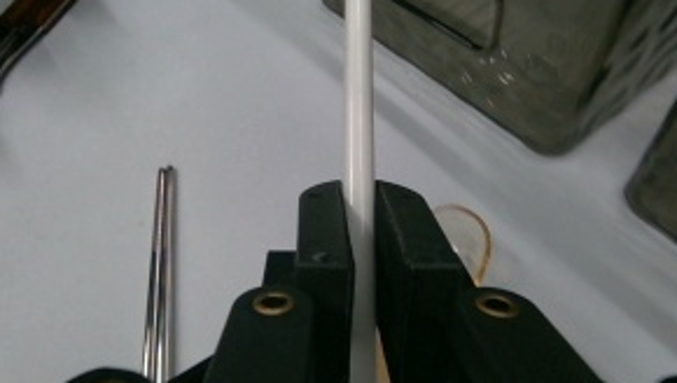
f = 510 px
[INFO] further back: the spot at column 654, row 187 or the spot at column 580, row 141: The spot at column 580, row 141
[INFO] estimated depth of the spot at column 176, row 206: 20 cm
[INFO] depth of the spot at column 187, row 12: 28 cm
